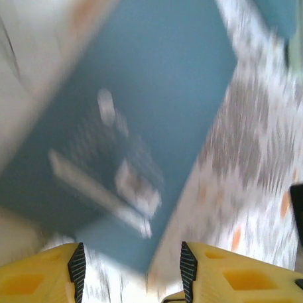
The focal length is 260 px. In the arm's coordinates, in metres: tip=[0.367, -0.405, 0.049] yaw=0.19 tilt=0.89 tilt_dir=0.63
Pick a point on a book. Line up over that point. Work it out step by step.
Book: pixel (127, 120)
Going straight down, the gripper lands at: (86, 234)
Gap right in the image ≈ 0.025 m
Gap up in the image ≈ 0.049 m
Image right, in the arm's axes = (cos(yaw), sin(yaw)) = (cos(0.19), sin(0.19)) = (0.982, 0.189)
Image up, in the arm's axes = (-sin(yaw), cos(yaw)) = (-0.189, 0.982)
Move = gap right × image right + gap up × image up = 0.025 × (0.982, 0.189) + 0.049 × (-0.189, 0.982) = (0.015, 0.053) m
Goal = tip + move = (0.367, -0.405) + (0.015, 0.053) = (0.382, -0.352) m
Length of the move = √(0.015² + 0.053²) = 0.055 m
Already lined up (within 0.02 m)? 0.055 ≥ 0.02, so no
